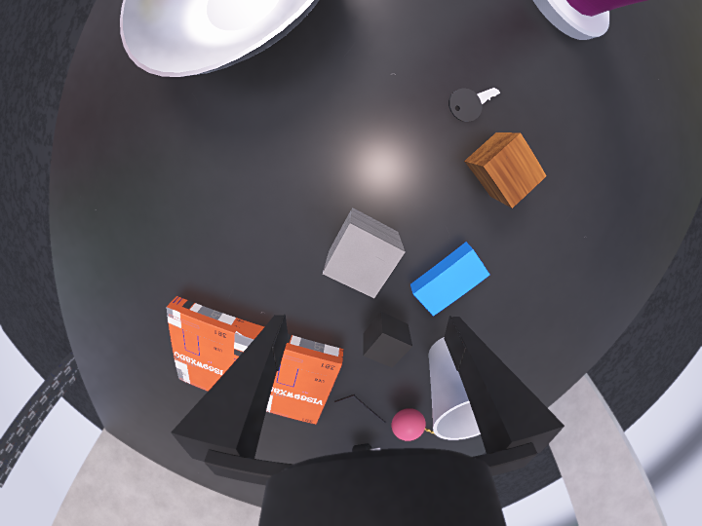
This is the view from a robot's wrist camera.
Where along the depth axis is the cup at <448, 397>, counting from the camera? Answer in a sentence. Answer: The cup at <448, 397> has a depth from the camera of 190 millimetres.
Which has the lower depth value, the ball at <409, 424> or the block at <449, 279>? Answer in a sentence. Answer: Of the block at <449, 279> and the ball at <409, 424>, the one nearer the lens is the block.
Which one is less deep in the scene, the spot at <320, 311> or the cube at <364, 253>? Answer in a sentence. Answer: Weighing the spot at <320, 311> against the cube at <364, 253> for camera distance, the nearer is the cube at <364, 253>.
